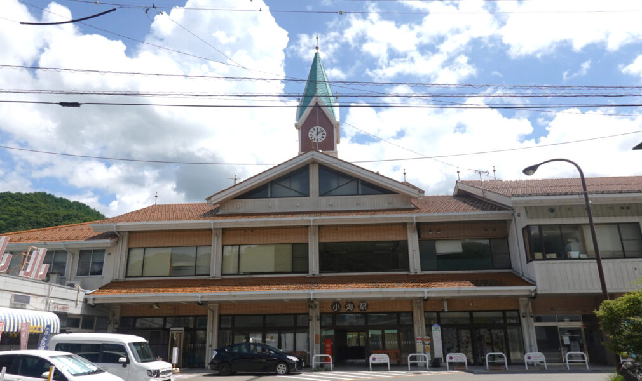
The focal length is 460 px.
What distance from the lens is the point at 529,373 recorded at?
1719cm

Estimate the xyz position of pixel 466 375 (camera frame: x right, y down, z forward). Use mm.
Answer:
(5204, 6609, 16578)

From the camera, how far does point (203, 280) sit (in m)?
22.4

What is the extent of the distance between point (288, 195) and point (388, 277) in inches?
260

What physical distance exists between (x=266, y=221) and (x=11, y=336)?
10890mm

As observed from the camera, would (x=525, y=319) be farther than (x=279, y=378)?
Yes

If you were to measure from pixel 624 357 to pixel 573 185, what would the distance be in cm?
866

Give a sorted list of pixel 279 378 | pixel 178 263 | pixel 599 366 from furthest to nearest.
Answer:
1. pixel 178 263
2. pixel 599 366
3. pixel 279 378

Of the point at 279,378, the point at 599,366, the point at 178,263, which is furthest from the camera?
the point at 178,263

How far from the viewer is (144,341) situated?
535 inches

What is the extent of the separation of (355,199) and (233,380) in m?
10.8

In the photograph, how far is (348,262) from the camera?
2253cm

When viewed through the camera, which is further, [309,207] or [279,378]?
[309,207]

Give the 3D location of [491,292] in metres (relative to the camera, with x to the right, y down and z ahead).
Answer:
(7.21, 4.31, 19.62)

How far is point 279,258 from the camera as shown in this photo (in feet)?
75.0

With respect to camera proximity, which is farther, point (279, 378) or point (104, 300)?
point (104, 300)

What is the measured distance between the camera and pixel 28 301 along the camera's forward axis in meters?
17.2

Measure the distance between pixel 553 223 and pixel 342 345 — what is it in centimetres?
1096

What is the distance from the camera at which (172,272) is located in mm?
23094

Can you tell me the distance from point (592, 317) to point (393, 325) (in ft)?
28.8

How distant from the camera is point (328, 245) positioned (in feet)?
74.8

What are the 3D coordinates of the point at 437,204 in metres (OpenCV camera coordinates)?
(6.13, 0.75, 24.41)

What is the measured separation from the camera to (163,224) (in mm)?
22734
